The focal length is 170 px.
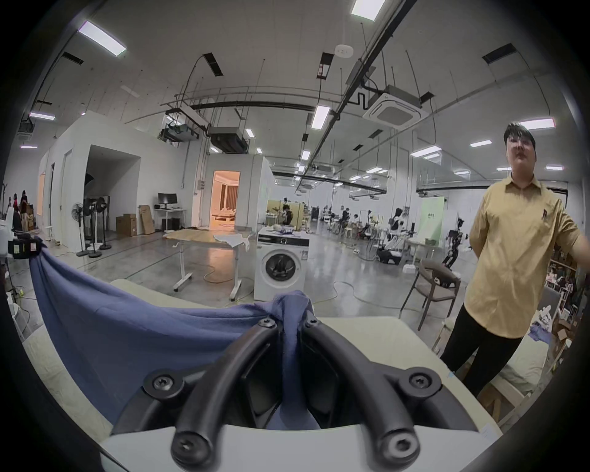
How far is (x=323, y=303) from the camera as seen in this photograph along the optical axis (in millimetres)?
2129

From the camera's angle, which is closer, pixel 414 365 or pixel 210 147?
pixel 414 365

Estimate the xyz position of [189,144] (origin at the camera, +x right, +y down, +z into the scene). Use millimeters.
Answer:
(-3927, -3439, 5145)

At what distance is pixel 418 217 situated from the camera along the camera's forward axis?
579.6 centimetres

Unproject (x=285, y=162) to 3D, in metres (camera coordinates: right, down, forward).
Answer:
(-0.479, -3.811, 8.446)

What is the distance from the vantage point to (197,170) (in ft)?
17.897

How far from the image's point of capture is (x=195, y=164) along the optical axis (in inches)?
211.45

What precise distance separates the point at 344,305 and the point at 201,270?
7.408 feet

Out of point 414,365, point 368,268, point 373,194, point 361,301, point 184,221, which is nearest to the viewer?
point 414,365

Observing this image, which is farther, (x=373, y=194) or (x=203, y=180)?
(x=373, y=194)

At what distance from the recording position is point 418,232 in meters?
4.613

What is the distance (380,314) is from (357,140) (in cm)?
851.2

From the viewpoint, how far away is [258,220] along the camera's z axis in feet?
22.553

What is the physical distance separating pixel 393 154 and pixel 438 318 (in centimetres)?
644.2

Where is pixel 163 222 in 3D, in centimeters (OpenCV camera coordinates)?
(-435.4, -45.4, 471.2)

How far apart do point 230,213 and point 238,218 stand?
1.899 ft

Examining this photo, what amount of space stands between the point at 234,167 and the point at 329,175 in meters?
4.569

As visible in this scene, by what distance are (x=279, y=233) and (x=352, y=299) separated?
1396mm

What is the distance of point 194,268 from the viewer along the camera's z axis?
2611 millimetres

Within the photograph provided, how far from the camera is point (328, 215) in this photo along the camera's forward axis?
7907mm

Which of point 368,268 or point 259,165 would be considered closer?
point 368,268

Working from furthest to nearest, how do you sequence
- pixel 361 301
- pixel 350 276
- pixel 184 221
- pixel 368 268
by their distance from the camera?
pixel 184 221 > pixel 368 268 > pixel 350 276 > pixel 361 301

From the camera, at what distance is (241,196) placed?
6415 mm
